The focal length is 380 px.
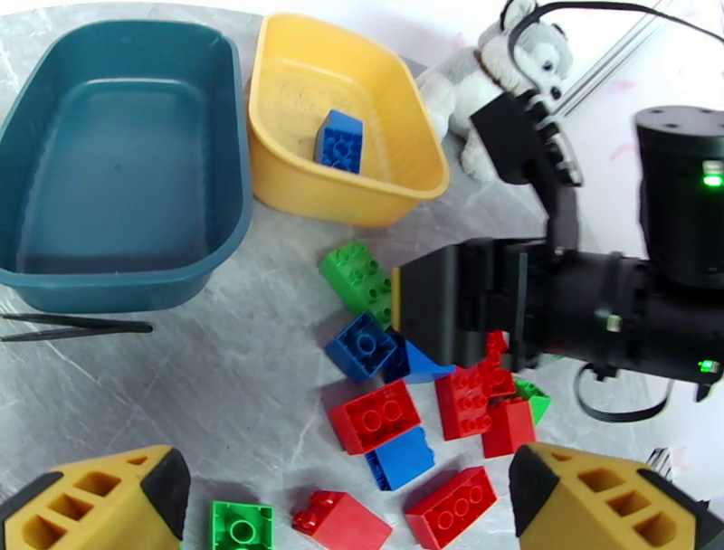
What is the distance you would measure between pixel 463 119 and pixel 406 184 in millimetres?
156

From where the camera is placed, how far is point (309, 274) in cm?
26.5

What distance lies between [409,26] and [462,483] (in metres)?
0.586

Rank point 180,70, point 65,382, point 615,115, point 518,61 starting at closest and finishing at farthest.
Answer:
1. point 65,382
2. point 180,70
3. point 518,61
4. point 615,115

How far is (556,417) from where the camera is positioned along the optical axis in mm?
323

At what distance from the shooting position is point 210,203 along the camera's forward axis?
0.240m

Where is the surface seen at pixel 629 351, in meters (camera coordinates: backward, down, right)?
(-0.138, 0.031, 0.129)

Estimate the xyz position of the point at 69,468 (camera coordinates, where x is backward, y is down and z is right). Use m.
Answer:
(-0.063, 0.045, -0.070)

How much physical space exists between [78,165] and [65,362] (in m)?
0.141

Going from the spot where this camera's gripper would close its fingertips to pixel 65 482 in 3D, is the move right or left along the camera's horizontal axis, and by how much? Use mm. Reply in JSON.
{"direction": "left", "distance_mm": 68}

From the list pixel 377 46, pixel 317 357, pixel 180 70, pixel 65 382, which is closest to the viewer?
pixel 65 382

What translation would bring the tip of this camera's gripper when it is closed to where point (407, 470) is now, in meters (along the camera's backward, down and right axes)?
(-0.124, 0.068, 0.032)

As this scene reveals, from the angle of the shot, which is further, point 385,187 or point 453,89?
point 453,89

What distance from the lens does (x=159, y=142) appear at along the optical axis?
248mm

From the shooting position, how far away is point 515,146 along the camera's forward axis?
0.569 feet

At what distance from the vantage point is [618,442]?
0.364 m

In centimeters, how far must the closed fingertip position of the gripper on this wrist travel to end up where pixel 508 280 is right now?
10.8

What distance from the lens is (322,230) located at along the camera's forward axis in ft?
0.944

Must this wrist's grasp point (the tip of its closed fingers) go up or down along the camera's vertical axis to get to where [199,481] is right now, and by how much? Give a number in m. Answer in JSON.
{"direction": "down", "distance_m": 0.058}

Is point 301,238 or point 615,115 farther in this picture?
point 615,115

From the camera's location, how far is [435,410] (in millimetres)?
264

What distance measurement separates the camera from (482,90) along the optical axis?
357mm

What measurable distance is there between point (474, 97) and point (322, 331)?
0.305m

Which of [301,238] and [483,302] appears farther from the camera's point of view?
[301,238]

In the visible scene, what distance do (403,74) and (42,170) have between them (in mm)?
349

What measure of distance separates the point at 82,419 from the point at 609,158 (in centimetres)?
85.5

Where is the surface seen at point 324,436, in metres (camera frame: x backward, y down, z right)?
(-0.218, 0.092, -0.017)
